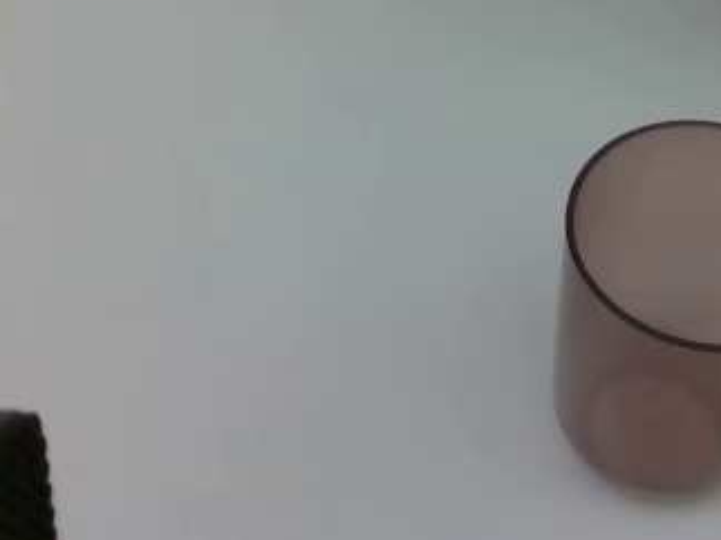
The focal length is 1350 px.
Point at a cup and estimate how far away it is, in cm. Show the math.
Pixel: (706, 240)
Endpoints: (687, 492), (715, 123)
Apparent span = sqrt((715 - 687)**2 + (492 - 123)**2) = 370 px
Actual span ~ 10.1 cm
Distance from the camera = focal length * actual span / apparent span = 1350 * 10.1 / 370 = 36.9 cm
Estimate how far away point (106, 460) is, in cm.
38.3
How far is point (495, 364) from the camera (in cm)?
40.7
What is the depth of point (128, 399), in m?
0.395
